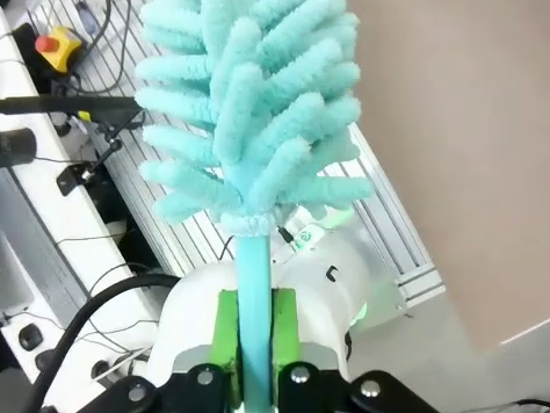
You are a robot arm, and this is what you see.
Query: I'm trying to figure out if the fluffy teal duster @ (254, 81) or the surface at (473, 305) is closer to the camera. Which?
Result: Going with the fluffy teal duster @ (254, 81).
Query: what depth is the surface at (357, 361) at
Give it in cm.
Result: Looks like 150 centimetres.
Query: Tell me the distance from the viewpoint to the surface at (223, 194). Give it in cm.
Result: 11 centimetres.
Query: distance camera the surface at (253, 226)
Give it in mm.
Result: About 112 millimetres.
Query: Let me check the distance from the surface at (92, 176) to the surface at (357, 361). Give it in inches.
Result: Looks like 47 inches.
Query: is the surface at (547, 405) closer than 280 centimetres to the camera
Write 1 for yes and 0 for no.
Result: 1
